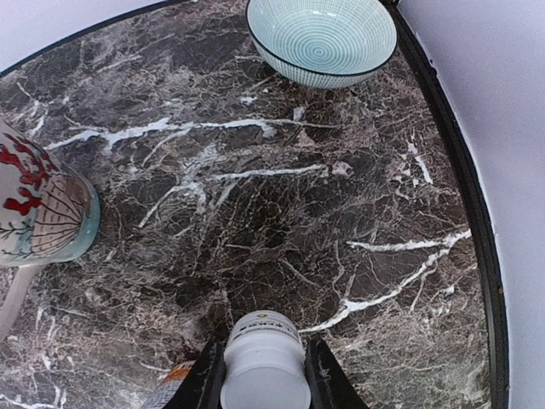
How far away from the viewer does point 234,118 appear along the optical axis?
0.730 ft

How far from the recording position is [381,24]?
0.185 metres

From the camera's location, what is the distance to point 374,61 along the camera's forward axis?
0.181m

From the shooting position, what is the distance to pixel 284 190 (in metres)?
0.213

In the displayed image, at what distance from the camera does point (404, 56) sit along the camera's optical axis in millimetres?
239

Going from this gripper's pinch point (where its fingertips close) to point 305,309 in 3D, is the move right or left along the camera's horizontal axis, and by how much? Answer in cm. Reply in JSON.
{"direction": "right", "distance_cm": 2.8}

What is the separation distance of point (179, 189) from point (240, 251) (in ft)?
0.213

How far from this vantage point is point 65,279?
197 mm

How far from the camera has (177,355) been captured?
189mm

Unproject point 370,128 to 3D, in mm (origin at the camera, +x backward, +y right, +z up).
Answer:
(-223, 87, 63)

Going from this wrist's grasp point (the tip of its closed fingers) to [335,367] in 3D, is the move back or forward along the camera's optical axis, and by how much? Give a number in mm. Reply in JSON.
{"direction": "back", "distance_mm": 20}

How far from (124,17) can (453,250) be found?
15.50 inches

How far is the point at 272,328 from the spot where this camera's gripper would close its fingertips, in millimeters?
12

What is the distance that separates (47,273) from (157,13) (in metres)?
0.273

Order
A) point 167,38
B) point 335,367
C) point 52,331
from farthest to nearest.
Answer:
point 167,38 > point 52,331 > point 335,367

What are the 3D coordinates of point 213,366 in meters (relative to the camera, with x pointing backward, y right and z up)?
(-0.075, -0.015, -0.047)

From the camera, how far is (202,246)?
204 mm

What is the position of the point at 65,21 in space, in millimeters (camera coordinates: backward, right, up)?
(-238, -231, 213)

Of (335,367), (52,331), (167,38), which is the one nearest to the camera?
(335,367)

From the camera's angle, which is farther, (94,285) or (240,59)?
(240,59)

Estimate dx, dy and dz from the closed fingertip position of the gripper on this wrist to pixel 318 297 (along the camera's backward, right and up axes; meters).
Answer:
(-0.106, 0.038, -0.014)

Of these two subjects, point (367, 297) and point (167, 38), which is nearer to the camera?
point (367, 297)

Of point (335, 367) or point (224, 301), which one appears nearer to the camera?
point (335, 367)

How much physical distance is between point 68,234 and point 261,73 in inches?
7.66

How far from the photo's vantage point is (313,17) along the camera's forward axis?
0.682 ft

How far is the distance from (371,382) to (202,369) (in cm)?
17.7

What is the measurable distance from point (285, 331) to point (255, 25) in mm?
188
